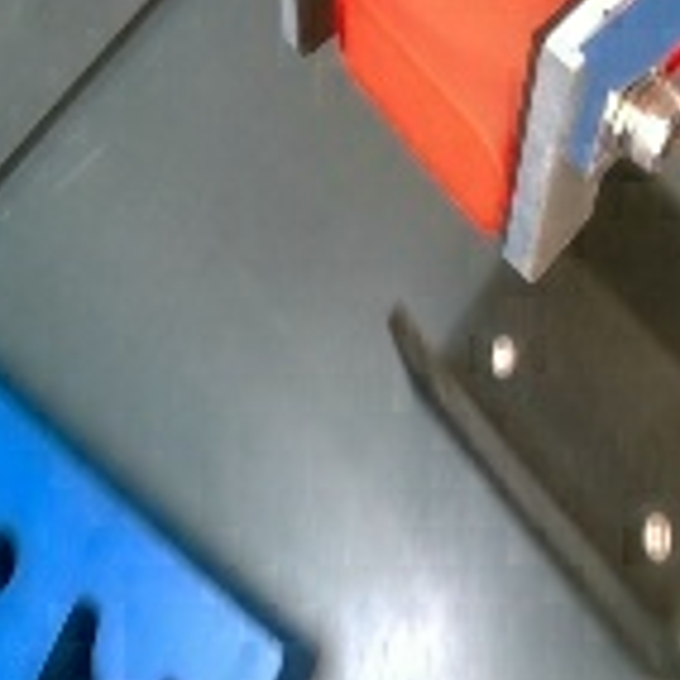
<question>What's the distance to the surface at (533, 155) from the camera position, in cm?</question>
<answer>The z-distance from the camera to the surface at (533, 155) is 12.0cm.</answer>
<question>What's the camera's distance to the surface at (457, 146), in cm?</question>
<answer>The range from the camera to the surface at (457, 146) is 14.3cm.</answer>
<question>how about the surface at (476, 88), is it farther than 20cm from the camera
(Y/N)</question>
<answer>N</answer>
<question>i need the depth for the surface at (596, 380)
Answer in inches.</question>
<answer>The surface at (596, 380) is at a depth of 11.5in.</answer>
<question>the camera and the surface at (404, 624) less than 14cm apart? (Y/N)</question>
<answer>N</answer>
